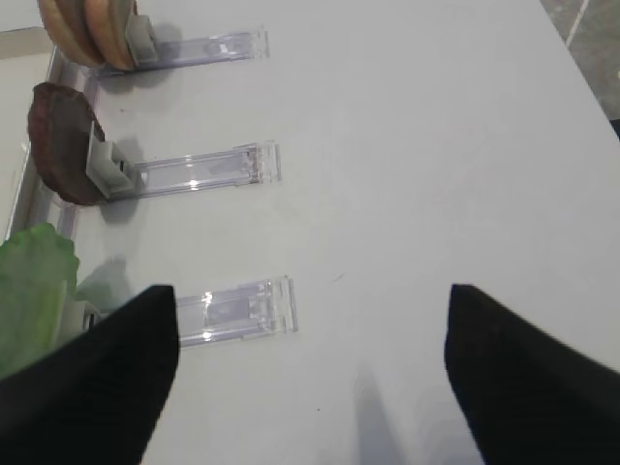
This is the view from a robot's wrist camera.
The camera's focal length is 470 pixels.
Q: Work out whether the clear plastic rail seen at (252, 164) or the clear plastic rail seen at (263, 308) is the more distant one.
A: The clear plastic rail seen at (252, 164) is the more distant one.
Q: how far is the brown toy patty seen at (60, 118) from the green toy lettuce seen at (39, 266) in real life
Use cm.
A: Best guess: 10.7 centimeters.
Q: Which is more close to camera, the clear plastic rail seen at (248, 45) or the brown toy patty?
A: The brown toy patty is in front.
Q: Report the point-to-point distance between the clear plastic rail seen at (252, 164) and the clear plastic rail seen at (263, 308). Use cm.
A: Best guess: 12.7 centimeters.
